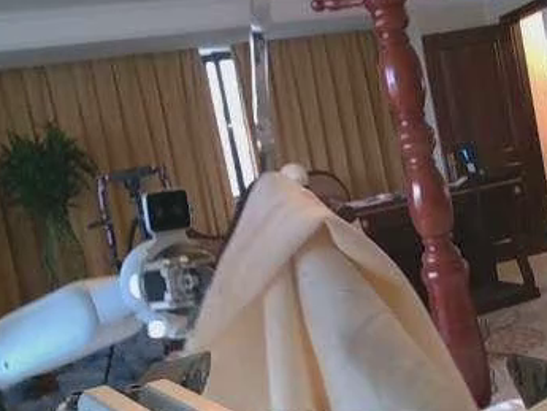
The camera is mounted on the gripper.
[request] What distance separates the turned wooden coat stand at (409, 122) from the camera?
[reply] About 1.14 m
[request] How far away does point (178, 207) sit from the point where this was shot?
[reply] About 0.62 m
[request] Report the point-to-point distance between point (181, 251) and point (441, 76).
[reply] About 4.88 m
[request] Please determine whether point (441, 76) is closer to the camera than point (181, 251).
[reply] No
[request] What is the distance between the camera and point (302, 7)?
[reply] About 4.86 m
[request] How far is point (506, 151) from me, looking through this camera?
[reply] About 5.17 m
